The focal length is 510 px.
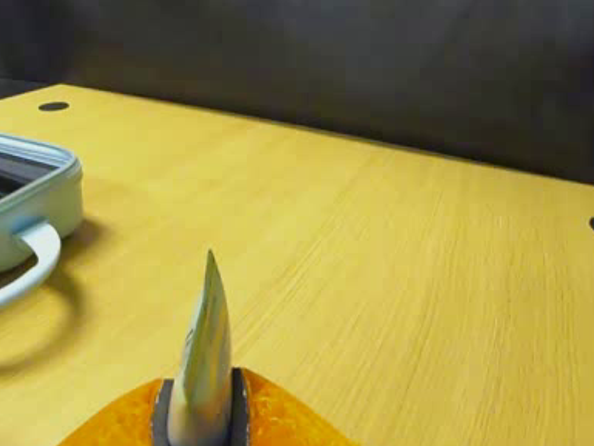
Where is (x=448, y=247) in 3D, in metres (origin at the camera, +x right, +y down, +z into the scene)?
(0.152, 0.030, 0.480)

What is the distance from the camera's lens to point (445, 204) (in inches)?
22.41

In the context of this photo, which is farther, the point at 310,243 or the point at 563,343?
the point at 310,243

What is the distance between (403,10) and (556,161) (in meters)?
0.34

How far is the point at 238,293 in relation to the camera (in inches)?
15.37

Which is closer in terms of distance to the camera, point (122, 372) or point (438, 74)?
point (122, 372)

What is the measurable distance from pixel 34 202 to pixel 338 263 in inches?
10.51

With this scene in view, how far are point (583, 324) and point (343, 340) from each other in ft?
0.72

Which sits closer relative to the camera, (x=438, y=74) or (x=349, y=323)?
(x=349, y=323)

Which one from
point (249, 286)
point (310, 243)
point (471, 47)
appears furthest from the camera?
point (471, 47)

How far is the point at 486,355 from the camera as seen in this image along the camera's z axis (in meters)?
0.34

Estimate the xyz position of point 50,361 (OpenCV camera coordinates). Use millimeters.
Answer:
(-158, 110, 287)

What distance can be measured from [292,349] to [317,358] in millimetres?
20

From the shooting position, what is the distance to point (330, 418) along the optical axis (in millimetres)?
283

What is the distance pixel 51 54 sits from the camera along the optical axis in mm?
837

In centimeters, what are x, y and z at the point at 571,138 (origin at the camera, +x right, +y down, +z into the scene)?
(41.5, -12.5, 64.5)

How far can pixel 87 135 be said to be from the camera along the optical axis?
67.0cm

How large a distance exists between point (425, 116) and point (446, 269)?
0.35m

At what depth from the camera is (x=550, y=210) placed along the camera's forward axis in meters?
0.57

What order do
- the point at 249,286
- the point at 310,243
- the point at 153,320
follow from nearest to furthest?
the point at 153,320 < the point at 249,286 < the point at 310,243

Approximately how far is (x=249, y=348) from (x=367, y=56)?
20.75 inches

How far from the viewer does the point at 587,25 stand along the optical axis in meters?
0.56

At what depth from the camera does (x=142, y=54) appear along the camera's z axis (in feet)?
2.59
